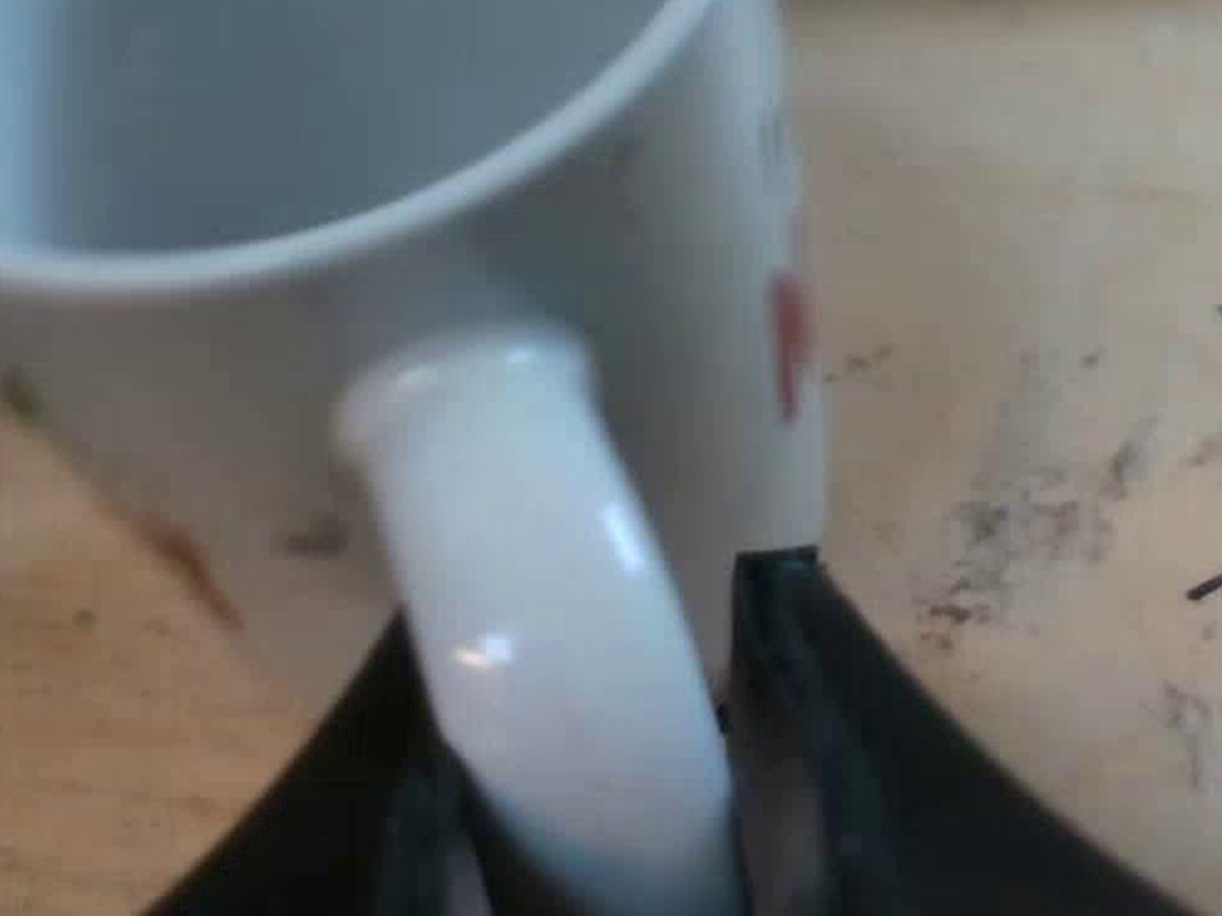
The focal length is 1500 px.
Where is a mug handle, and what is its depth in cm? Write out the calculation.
Position in the image: (556, 655)
Edges: (425, 682), (674, 593)
Size in pixels = √((674 - 425)² + (682 - 593)²) = 264 px
Physical size ≈ 1.7 cm
Depth = focal length × physical size / size in pixels = 1500 × 1.7 / 264 = 9.7 cm
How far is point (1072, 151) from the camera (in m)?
0.218
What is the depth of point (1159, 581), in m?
0.177
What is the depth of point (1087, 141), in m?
0.219
